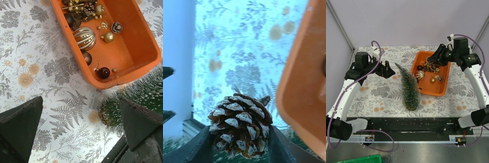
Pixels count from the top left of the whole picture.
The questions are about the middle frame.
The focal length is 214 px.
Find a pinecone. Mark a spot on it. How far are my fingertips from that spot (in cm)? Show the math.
Where the fingertips would meet: at (239, 130), depth: about 14.9 cm
Pinecone: at (240, 125), depth: about 13.2 cm
Forward = object depth - fingertip depth = 13.2 - 14.9 = -1.7 cm
Right of the fingertips: about 0.1 cm
Down from the fingertips: about -0.5 cm
Distance = sqrt(forward^2 + right^2 + down^2) = sqrt((-1.7)^2 + 0.1^2 + (-0.5)^2) = 1.8 cm
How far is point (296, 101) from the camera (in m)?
0.404
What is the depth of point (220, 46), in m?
0.674
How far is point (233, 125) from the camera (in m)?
0.130
